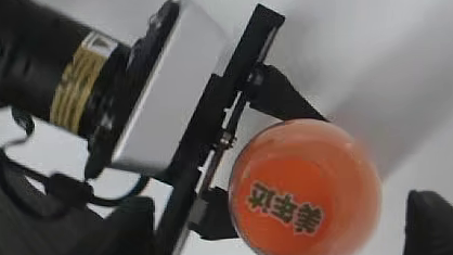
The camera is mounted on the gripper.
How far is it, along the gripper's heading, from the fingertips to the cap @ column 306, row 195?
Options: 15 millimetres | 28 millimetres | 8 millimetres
28 millimetres
